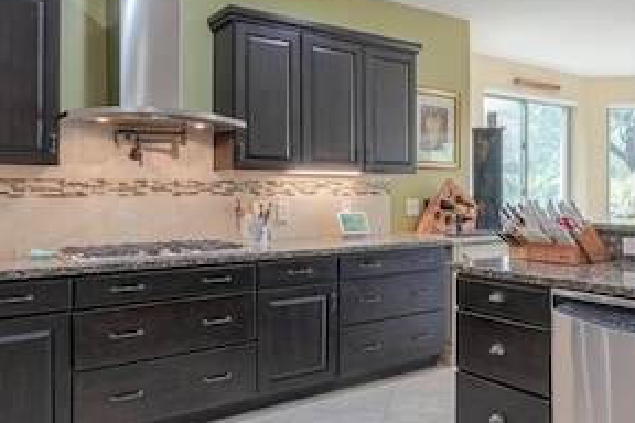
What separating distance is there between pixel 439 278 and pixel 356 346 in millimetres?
797

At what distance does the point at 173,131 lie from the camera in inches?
146

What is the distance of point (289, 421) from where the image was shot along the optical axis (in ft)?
10.7

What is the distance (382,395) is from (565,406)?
155 cm

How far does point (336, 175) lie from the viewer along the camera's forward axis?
4398 millimetres

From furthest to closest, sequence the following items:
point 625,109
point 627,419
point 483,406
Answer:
point 625,109
point 483,406
point 627,419

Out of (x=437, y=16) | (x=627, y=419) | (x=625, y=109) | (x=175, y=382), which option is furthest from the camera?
(x=625, y=109)

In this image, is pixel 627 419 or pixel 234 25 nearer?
pixel 627 419

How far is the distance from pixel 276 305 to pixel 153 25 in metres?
1.69

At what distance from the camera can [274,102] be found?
12.5 feet

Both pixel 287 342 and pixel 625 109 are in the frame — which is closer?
pixel 287 342

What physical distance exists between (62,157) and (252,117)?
1057mm

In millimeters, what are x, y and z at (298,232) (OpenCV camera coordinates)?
(-106, 138, 4255)

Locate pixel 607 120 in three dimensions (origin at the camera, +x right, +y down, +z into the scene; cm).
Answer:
(372, -117, 730)

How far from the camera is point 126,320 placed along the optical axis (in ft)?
9.80

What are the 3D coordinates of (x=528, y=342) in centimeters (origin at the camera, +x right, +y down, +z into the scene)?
(86, 53, 239)

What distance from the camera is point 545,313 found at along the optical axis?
2.31m

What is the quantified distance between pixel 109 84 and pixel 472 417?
2.63m

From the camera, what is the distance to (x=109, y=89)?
3.55m

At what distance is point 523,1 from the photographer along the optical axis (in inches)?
181

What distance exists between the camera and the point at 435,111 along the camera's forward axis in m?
5.01

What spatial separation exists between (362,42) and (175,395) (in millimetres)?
2534
